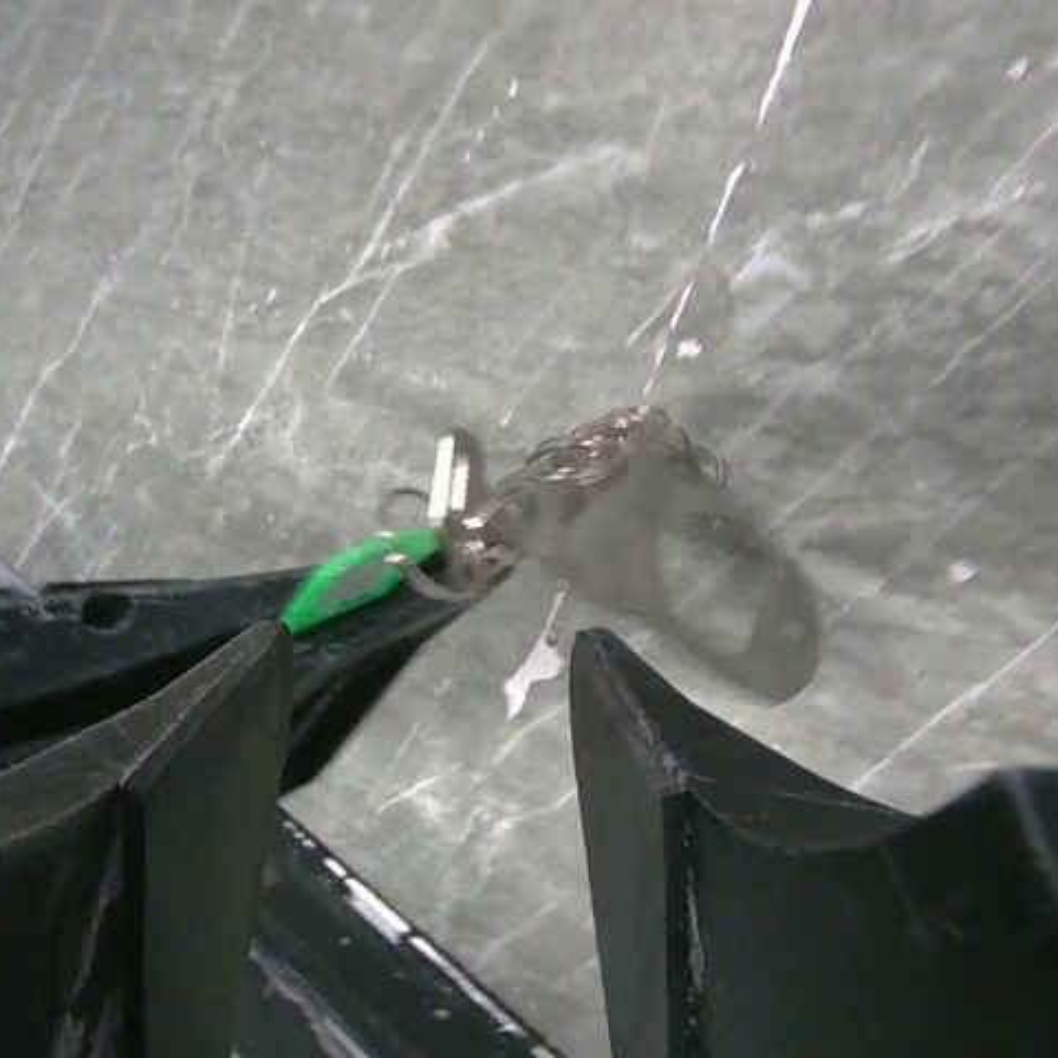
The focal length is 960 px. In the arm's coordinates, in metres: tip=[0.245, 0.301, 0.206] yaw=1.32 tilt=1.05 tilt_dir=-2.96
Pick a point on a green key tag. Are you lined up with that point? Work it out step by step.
Green key tag: at (358, 578)
Where the gripper would land, going straight down: (809, 602)
Gap right in the picture: about -0.030 m
Gap up in the picture: about 0.010 m
Picture right, in the arm's axes = (cos(yaw), sin(yaw)) = (cos(1.32), sin(1.32)) = (0.248, 0.969)
Picture up, in the arm's axes = (-sin(yaw), cos(yaw)) = (-0.969, 0.248)
Move = gap right * picture right + gap up * picture up = -0.030 * (0.248, 0.969) + 0.010 * (-0.969, 0.248) = (-0.017, -0.027) m
Goal = tip + move = (0.245, 0.301) + (-0.017, -0.027) = (0.228, 0.274) m
Length of the move = sqrt((-0.017)^2 + (-0.027)^2) = 0.032 m
Lined up (within 0.02 m)? 0.032 >= 0.02, so no
